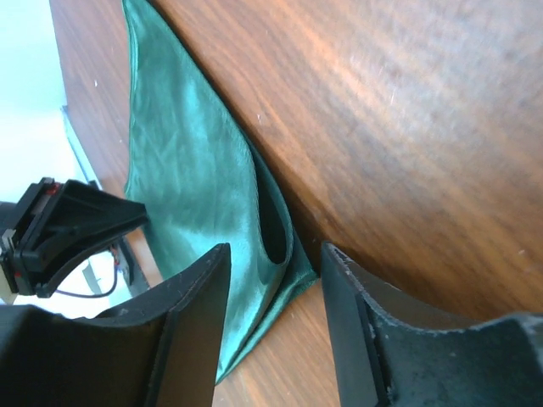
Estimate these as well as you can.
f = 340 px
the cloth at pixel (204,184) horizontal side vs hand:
left
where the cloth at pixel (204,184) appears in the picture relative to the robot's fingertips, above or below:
above
